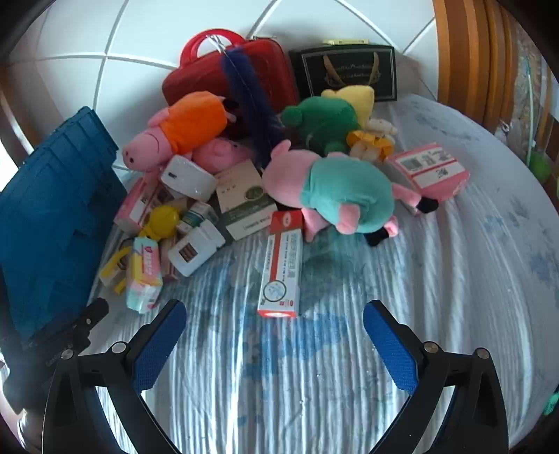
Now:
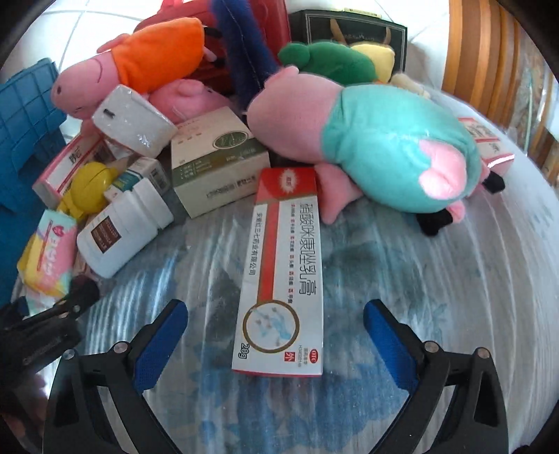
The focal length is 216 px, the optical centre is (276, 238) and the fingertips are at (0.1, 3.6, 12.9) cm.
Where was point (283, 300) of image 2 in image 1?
[280, 280]
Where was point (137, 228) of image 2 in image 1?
[206, 248]
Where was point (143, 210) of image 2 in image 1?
[209, 239]
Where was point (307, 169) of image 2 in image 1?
[297, 212]
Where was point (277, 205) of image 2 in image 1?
[280, 234]
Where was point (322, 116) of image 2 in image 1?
[299, 186]
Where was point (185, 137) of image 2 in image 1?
[225, 188]
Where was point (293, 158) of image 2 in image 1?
[289, 206]
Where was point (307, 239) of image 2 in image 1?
[292, 252]
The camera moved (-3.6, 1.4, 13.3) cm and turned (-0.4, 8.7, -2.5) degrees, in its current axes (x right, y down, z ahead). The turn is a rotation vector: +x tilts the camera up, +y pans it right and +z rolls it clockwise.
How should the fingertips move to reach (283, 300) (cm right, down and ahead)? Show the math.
In image 1: (280, 280)
Lens distortion: small
Without the rotation = (280, 280) rotated by (0.4, -8.7, 2.5) degrees = (245, 278)
Disparity in x = 245 - 283 = -38 px
Pixels from centre = 245 - 276 = -31 px
Depth = (focal length * move right - pixels from centre * move ahead) / disparity = (216 * (-3.6) - (-31) * 13.3) / (-38) = (-777.6 - (-412.3)) / (-38) = -365.3 / (-38) = 9.6 cm
Right of the camera = (x - centre x) * depth / focal length = (283 - 276) * 9.6 / 216 = 0.3 cm
Down from the camera = (y - centre y) * depth / focal length = (300 - 238) * 9.6 / 216 = 2.8 cm
Offset = (right, down, depth) - fingertips = (0.3, 2.8, 9.6) - (0.1, 3.6, 12.9) = (0.2, -0.8, -3.3) cm
Between the fingers? maybe
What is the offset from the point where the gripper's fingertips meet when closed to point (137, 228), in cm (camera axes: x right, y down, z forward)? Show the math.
In image 1: (206, 248)
Lens distortion: too large to triangulate
Depth by eye: about 13.4 cm
Right of the camera: about -10.1 cm
Down from the camera: about -0.7 cm
Offset = (right, down, depth) - fingertips = (-10.1, -0.7, 13.4) - (0.1, 3.6, 12.9) = (-10.2, -4.3, 0.5) cm
Between the fingers? no
